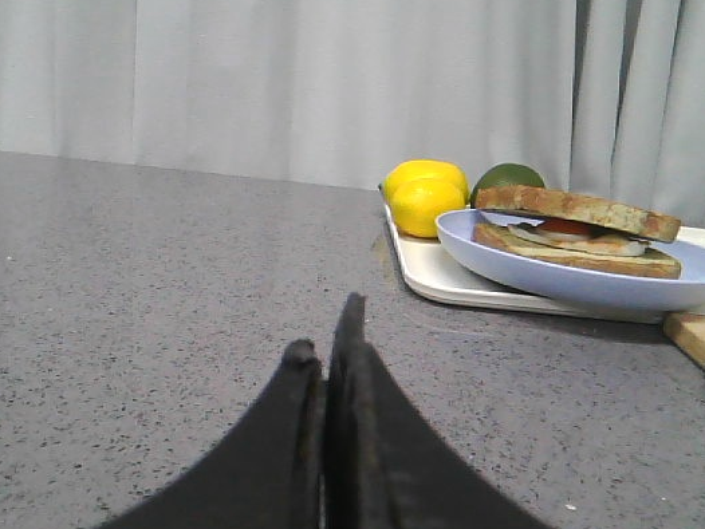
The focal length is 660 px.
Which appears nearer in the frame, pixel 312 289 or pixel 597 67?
pixel 312 289

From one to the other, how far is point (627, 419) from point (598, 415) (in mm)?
15

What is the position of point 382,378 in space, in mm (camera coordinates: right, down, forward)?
(4, 17, 97)

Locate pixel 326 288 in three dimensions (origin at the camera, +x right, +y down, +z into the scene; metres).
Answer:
(-0.019, 0.017, 0.468)

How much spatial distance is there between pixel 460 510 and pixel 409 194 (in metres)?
0.537

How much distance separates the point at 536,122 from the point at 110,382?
0.608m

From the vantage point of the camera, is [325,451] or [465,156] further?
[465,156]

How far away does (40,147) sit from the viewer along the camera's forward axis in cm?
76.4

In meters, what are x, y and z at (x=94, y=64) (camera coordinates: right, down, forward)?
(-0.289, -0.224, 0.728)

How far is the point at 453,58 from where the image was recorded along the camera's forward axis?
0.748 meters

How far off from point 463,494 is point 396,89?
28.60 inches

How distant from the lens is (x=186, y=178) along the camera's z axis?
0.740 meters

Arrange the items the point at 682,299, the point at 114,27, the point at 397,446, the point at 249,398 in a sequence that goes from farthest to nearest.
1. the point at 114,27
2. the point at 682,299
3. the point at 249,398
4. the point at 397,446

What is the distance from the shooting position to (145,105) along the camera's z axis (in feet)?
2.450

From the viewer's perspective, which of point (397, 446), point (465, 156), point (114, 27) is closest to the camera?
point (397, 446)

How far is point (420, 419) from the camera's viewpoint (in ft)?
0.287

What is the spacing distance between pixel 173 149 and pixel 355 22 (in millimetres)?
257

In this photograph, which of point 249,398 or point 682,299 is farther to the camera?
point 682,299

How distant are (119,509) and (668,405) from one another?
11.13 inches

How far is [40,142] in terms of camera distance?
2.497ft

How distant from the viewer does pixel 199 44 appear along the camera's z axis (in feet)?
2.380

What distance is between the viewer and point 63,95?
740 mm

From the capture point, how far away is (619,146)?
31.32 inches
